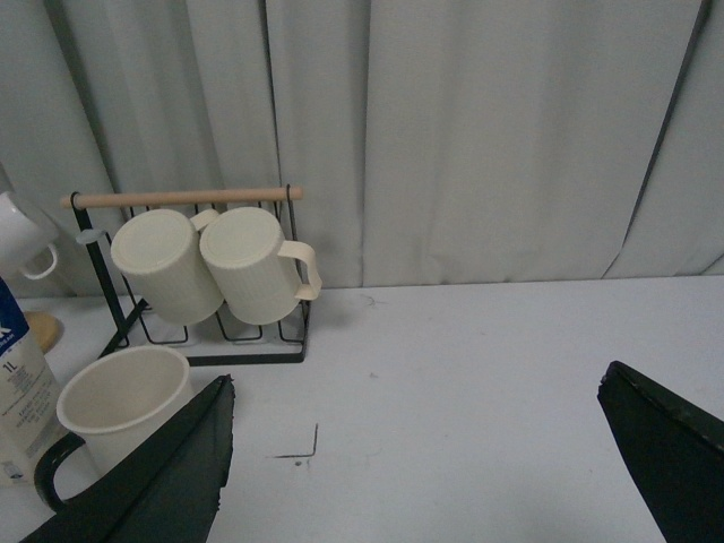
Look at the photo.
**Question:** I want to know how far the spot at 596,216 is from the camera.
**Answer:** The spot at 596,216 lies at roughly 56.1 centimeters from the camera.

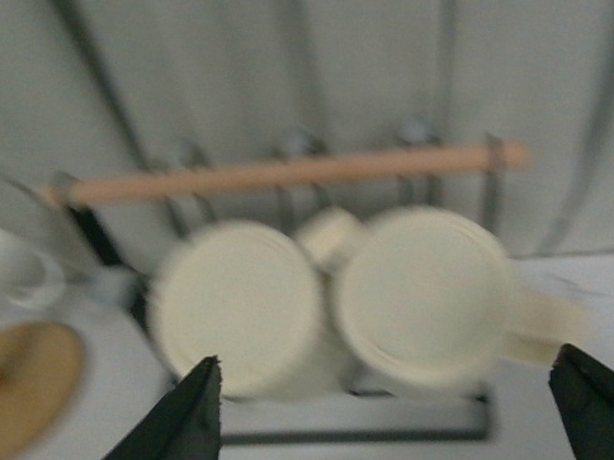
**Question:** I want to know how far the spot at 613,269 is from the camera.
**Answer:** The spot at 613,269 lies at roughly 36.7 centimeters from the camera.

